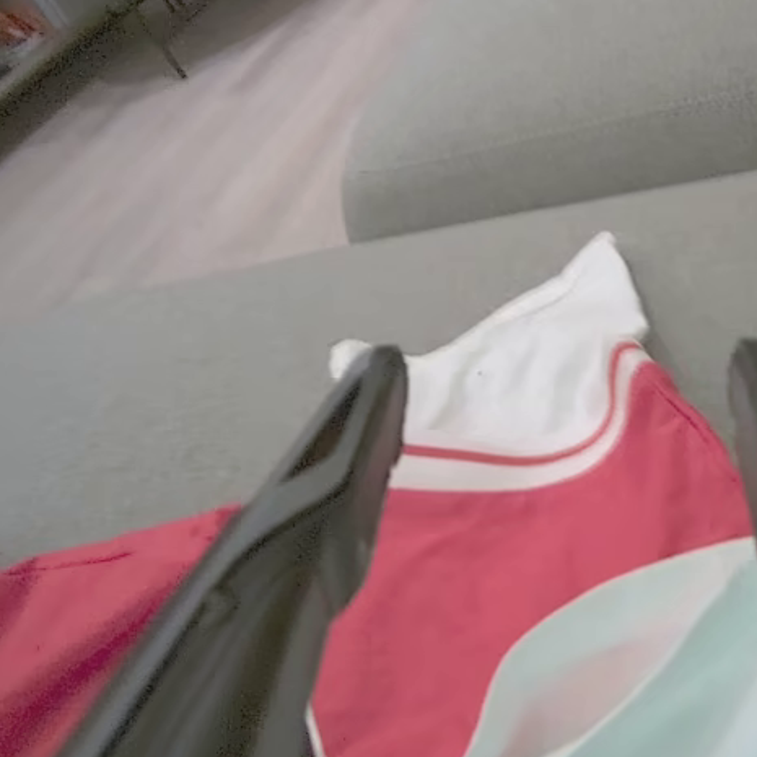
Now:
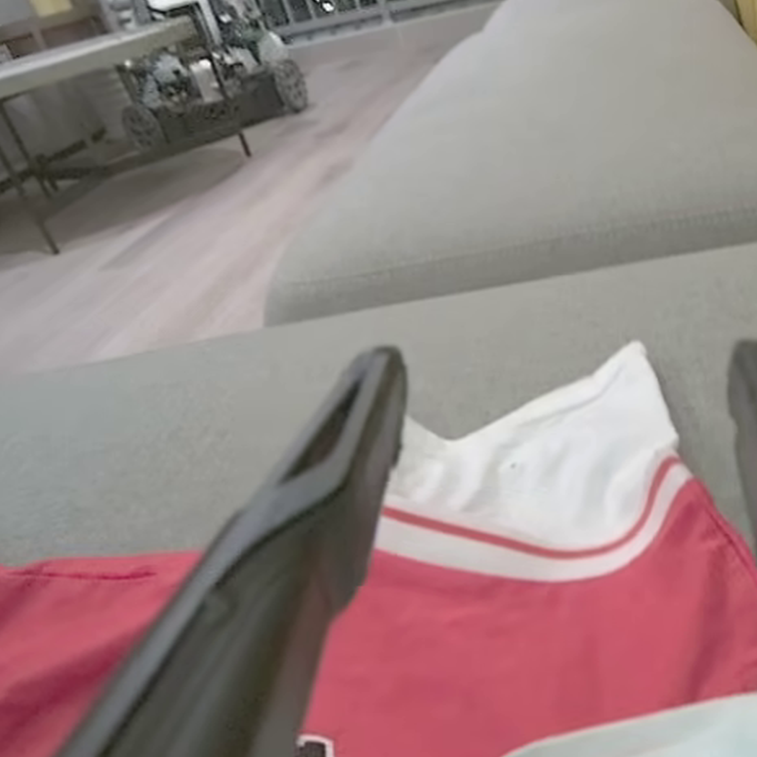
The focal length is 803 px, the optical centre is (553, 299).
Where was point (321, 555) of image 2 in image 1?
on the gripper
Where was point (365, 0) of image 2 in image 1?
out of view
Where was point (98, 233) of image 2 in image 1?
[221, 53]
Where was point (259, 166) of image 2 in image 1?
out of view
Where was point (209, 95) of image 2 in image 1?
out of view
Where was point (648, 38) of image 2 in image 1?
out of view
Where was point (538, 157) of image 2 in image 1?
out of view
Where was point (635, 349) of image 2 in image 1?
out of view
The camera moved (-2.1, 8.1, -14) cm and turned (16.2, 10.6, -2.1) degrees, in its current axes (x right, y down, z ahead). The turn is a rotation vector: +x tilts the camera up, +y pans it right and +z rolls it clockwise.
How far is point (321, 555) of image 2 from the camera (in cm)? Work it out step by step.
Same point in image 1: it moves with the camera, so can't triangulate
Estimated depth: about 8.2 cm
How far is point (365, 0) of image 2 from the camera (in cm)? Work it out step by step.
Same point in image 1: out of view, so can't triangulate
Estimated depth: about 416.1 cm
